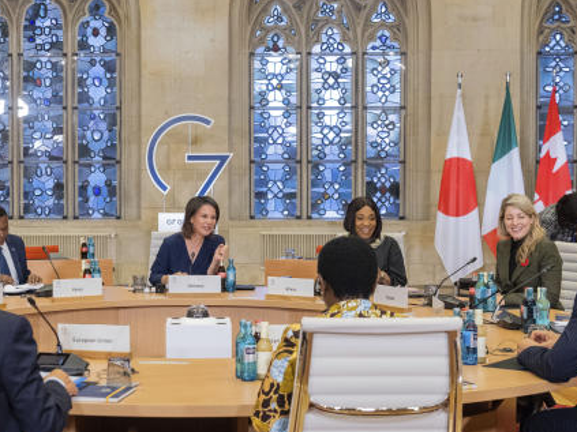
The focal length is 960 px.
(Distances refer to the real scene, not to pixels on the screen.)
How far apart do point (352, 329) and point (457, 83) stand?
7785mm

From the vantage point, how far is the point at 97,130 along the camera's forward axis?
33.1 ft

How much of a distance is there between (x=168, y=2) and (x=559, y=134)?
4.00 m

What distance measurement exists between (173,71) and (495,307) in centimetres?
567

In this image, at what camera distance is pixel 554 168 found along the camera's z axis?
30.2 ft

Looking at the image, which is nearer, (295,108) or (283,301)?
(283,301)

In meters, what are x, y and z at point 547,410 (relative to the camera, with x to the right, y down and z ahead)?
(0.91, 0.69, 3.51)

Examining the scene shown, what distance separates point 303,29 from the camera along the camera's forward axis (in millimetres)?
10174

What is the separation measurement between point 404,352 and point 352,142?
7.94m

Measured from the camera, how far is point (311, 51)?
1024 centimetres

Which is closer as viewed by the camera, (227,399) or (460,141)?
(227,399)

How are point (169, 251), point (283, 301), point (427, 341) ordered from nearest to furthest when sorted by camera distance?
1. point (427, 341)
2. point (283, 301)
3. point (169, 251)

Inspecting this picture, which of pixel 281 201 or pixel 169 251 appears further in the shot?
pixel 281 201

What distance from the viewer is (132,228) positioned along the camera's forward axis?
982 centimetres

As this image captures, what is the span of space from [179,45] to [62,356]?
6.64 metres

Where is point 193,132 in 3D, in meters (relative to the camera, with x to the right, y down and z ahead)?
(-0.98, -0.85, 9.72)

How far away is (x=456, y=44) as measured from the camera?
988 cm

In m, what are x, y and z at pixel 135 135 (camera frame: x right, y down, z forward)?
(-1.60, -0.84, 9.92)

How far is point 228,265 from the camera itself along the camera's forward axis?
5.41 m

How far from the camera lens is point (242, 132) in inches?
395

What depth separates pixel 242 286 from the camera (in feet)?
18.6

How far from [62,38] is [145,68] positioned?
3.57 feet

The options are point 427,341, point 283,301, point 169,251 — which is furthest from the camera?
point 169,251
